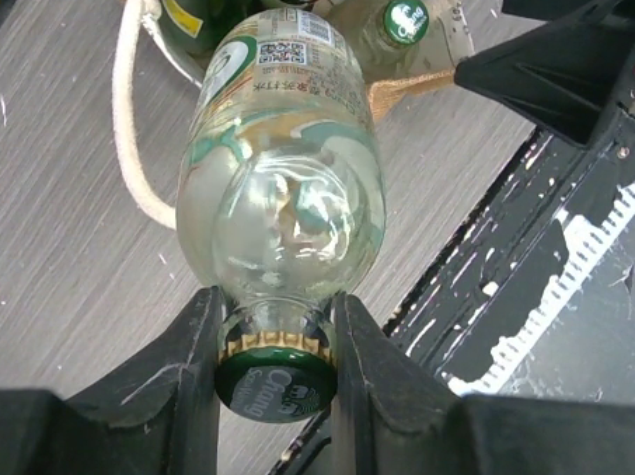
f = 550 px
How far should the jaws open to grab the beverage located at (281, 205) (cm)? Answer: 6.0 cm.
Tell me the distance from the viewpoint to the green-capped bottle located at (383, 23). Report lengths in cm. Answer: 30.1 cm.
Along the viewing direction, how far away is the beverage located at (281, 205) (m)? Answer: 0.136 m.
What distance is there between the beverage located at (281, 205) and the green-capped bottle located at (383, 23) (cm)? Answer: 20.5 cm.
